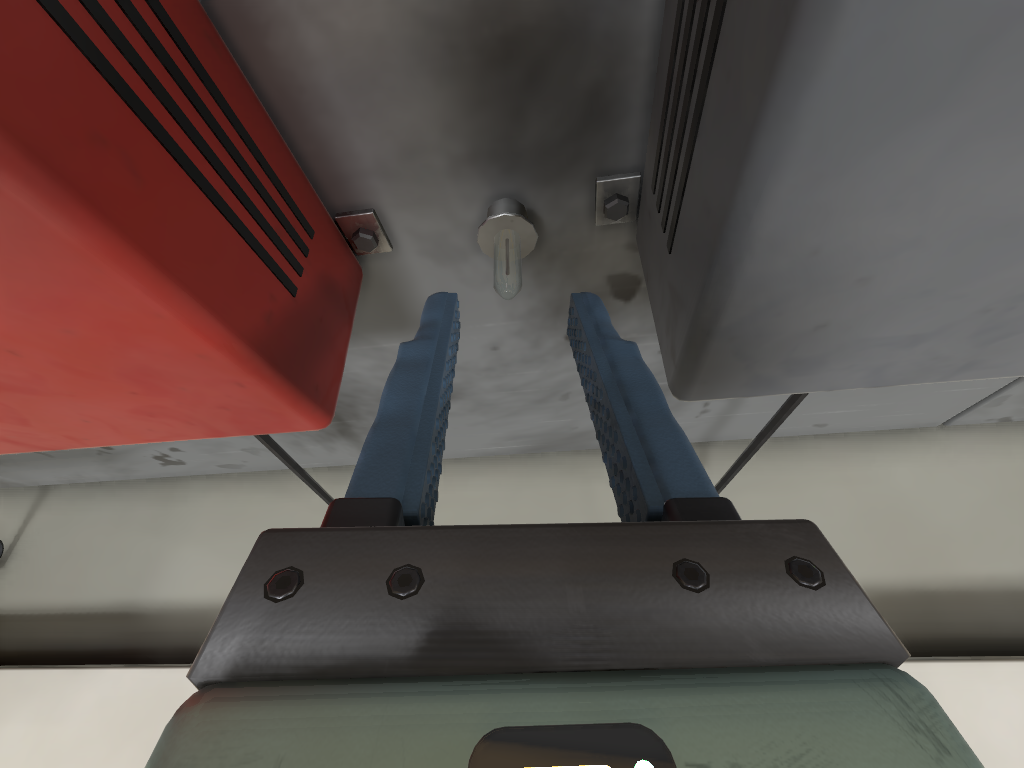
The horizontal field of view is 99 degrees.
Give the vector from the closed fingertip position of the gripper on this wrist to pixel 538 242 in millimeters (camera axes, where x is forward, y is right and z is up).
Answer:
(90, 15, 56)

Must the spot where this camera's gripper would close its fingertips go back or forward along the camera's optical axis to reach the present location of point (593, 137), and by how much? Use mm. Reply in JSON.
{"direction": "forward", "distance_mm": 37}

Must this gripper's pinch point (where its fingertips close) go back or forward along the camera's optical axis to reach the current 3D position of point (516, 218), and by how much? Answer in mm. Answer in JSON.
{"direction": "forward", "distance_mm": 51}

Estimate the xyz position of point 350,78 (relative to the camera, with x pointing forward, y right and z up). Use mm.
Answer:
(180, -66, 125)

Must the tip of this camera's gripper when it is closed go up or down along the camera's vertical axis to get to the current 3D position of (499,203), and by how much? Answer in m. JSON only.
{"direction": "up", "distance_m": 0.066}

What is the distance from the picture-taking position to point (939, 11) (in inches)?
2.86

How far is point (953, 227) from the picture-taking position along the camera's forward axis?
0.367ft

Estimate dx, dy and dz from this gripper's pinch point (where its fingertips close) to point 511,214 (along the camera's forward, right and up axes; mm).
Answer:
(49, -1, 56)

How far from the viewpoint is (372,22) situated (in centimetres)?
16.4

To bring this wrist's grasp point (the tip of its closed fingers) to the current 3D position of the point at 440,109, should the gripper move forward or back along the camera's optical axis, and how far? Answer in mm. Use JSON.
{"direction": "forward", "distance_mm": 25}

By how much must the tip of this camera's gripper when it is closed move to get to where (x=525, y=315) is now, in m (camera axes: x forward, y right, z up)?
(0.148, 0.009, 0.022)

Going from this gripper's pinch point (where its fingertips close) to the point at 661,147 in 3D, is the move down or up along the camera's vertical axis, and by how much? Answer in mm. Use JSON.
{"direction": "up", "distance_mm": 66}

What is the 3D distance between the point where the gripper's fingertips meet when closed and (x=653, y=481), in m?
0.097

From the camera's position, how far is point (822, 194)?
103 mm

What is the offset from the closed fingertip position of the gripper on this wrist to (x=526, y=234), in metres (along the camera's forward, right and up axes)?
(0.060, 0.007, 0.050)

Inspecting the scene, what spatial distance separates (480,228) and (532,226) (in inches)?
1.03

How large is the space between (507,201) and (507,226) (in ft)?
0.053

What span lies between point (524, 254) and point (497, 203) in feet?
0.096

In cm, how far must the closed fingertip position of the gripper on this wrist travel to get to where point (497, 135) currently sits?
9.4

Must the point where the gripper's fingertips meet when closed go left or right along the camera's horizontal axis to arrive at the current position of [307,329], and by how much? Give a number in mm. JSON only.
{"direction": "left", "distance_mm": 94}
